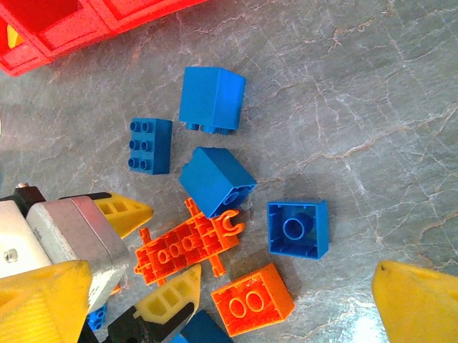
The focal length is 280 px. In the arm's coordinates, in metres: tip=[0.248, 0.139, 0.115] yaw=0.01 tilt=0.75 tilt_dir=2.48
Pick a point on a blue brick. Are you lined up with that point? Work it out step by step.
Blue brick: pixel (298, 229)
Going straight down, the gripper lands at: (316, 228)
Offset right in the picture: about -0.012 m
Offset up in the picture: about -0.002 m
Picture right, in the arm's axes = (cos(yaw), sin(yaw)) = (cos(0.01), sin(0.01)) = (1.000, 0.010)
Picture up, in the arm's axes = (-sin(yaw), cos(yaw)) = (-0.010, 1.000)
Move = offset right * picture right + offset up * picture up = -0.012 * (1.000, 0.010) + (-0.002) * (-0.010, 1.000) = (-0.012, -0.002) m
Target = tip + move = (0.248, 0.139) + (-0.012, -0.002) = (0.236, 0.137) m
Distance to move = sqrt((-0.012)^2 + (-0.002)^2) = 0.012 m
Lined up (within 0.02 m)? 0.012 < 0.02, so yes
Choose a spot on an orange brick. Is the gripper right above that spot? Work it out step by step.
Orange brick: pixel (252, 300)
Going straight down, the gripper lands at: (316, 228)
Offset right in the picture: about -0.042 m
Offset up in the picture: about -0.053 m
Picture right, in the arm's axes = (cos(yaw), sin(yaw)) = (cos(0.01), sin(0.01)) = (1.000, 0.010)
Picture up, in the arm's axes = (-sin(yaw), cos(yaw)) = (-0.010, 1.000)
Move = offset right * picture right + offset up * picture up = -0.042 * (1.000, 0.010) + (-0.053) * (-0.010, 1.000) = (-0.041, -0.053) m
Target = tip + move = (0.248, 0.139) + (-0.041, -0.053) = (0.207, 0.086) m
Distance to move = sqrt((-0.041)^2 + (-0.053)^2) = 0.067 m
Lined up (within 0.02 m)? 0.067 >= 0.02, so no
